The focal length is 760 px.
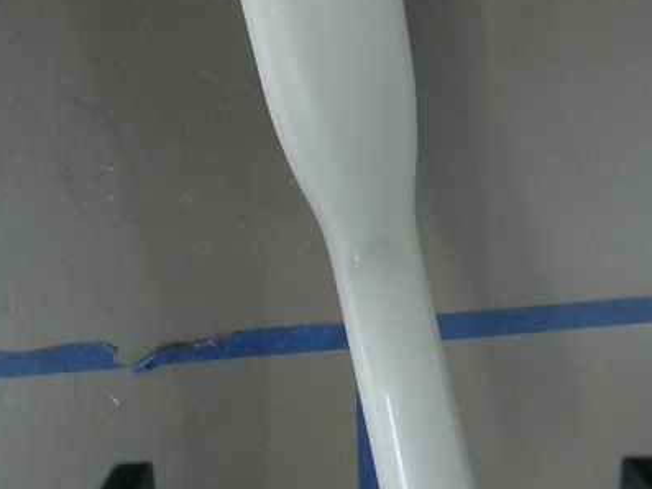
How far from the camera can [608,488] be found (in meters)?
0.289

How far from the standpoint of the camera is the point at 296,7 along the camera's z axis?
175mm

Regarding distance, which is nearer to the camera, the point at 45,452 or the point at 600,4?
the point at 600,4

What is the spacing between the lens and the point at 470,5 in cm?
23.1

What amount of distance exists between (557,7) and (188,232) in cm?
13.7

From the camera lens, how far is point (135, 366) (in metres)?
0.252

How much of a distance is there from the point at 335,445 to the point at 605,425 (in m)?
0.099

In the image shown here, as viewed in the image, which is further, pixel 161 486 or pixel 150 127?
pixel 161 486

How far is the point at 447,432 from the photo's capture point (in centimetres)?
19.1

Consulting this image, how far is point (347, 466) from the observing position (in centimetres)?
27.4

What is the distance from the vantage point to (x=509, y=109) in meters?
0.243

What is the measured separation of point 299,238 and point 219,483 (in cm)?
9.2

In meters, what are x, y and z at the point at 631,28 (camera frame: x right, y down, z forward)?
(0.098, -0.070, 0.240)

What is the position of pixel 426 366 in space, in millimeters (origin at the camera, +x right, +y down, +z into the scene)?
(25, 30, 190)

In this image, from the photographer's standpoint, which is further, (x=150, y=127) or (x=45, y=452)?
(x=45, y=452)

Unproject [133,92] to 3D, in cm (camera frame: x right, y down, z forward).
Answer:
(-5.8, -4.6, 22.9)

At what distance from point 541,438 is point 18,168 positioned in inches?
7.94

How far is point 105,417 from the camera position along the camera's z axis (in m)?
0.259

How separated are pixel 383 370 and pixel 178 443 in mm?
105

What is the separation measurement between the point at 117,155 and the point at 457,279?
11.8 centimetres

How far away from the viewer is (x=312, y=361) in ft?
0.856
